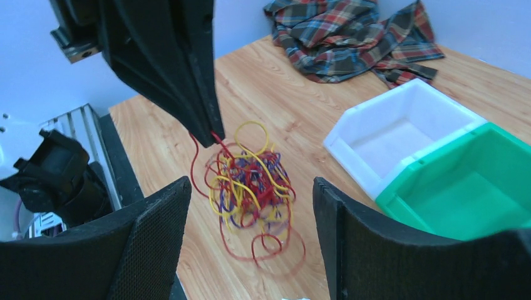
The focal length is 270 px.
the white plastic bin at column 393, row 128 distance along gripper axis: 9.8 in
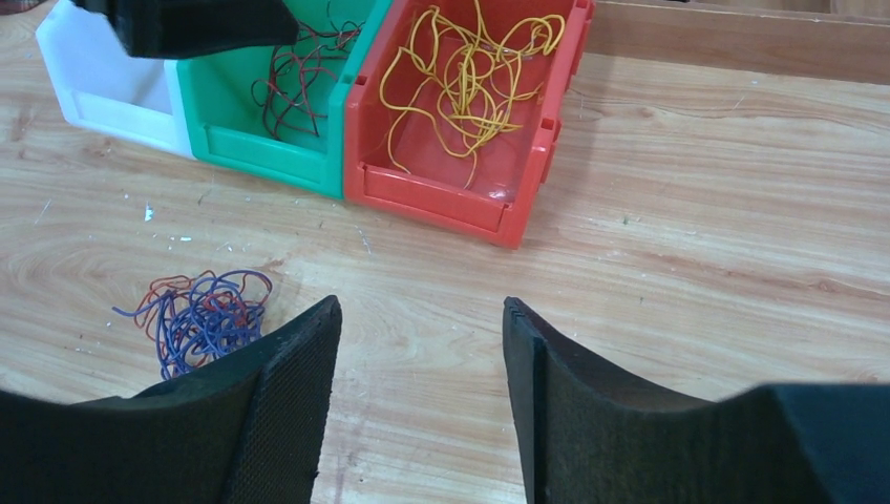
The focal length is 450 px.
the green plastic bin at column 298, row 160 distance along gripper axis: 6.1 in
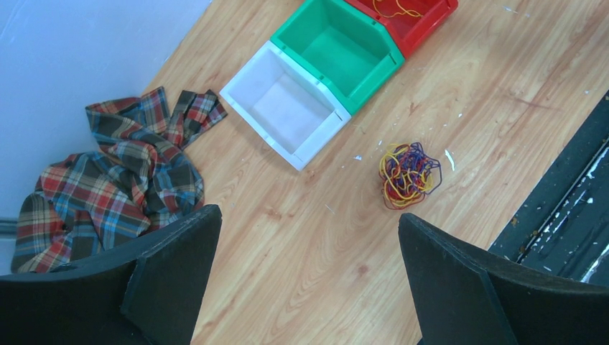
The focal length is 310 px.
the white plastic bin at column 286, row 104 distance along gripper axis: 14.7 in
